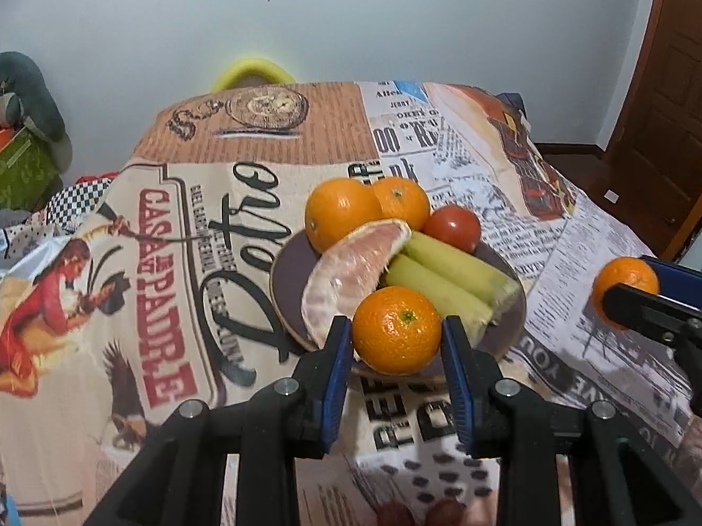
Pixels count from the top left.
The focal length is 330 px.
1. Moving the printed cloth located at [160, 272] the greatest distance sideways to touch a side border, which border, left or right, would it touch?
right
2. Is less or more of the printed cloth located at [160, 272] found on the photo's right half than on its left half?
less
